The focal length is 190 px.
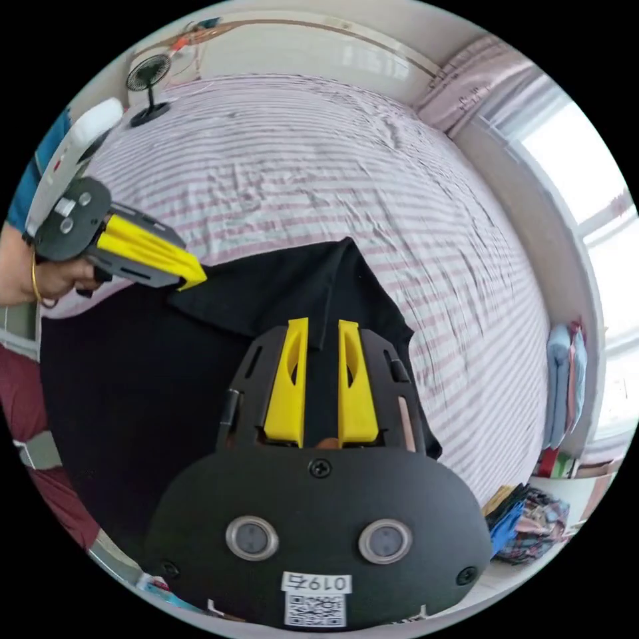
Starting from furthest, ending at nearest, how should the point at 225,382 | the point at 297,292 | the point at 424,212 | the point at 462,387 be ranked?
the point at 424,212 > the point at 462,387 > the point at 297,292 > the point at 225,382

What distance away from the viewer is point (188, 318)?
0.189 meters

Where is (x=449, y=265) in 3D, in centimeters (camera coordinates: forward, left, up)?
(34.6, -28.4, 12.8)

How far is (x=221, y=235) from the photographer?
0.236 meters

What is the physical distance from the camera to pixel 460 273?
352 mm

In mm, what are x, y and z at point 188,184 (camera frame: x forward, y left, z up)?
(231, 246, 255)

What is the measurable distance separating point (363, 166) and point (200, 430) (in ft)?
1.949

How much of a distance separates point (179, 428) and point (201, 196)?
353 mm

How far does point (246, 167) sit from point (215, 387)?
389 mm

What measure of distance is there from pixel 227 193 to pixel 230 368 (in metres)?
0.289

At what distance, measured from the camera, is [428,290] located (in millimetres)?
309

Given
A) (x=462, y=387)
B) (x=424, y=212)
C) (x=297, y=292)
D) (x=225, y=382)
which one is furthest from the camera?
(x=424, y=212)

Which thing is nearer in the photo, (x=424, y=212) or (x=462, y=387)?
(x=462, y=387)

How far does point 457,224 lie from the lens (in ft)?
1.344

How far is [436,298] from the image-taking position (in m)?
0.309

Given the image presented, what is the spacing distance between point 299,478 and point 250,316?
18.6 cm

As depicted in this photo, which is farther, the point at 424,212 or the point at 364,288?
the point at 424,212

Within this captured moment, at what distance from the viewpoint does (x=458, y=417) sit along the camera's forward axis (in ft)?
0.885

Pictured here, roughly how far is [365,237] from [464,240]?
0.340 metres

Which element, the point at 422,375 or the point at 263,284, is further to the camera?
the point at 422,375

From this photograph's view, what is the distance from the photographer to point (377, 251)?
1.005ft

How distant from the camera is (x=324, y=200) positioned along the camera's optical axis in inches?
11.86

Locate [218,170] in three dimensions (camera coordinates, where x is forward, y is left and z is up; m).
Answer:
(0.254, 0.201, 0.295)
